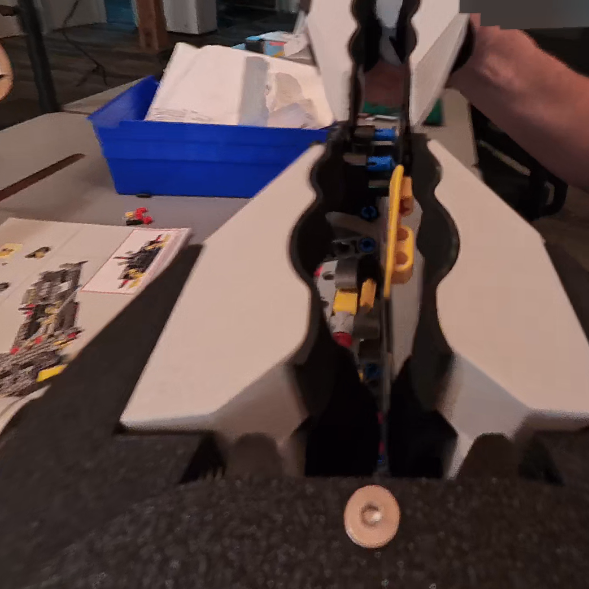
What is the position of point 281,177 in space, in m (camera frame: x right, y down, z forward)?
(-0.003, -0.030, 0.115)

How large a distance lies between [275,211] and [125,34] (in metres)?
5.676

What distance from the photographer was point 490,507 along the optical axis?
0.175 feet

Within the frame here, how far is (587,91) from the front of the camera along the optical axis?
0.315 metres

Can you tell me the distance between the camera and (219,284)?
9.1cm

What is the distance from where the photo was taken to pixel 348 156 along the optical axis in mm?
141

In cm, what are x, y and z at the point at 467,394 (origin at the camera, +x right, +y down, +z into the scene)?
(2.7, 1.5, 6.9)

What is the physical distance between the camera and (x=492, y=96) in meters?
0.314

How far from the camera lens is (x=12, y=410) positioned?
12.19 inches

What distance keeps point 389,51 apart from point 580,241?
1.958 meters

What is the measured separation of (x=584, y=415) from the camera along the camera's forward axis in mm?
62

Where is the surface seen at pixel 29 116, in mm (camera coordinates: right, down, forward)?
(-1473, -1047, 2764)

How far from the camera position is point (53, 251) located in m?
0.508

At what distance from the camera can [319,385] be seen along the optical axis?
3.08 inches

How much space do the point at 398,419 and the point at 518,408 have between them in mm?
141

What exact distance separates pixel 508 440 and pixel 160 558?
1.65 inches
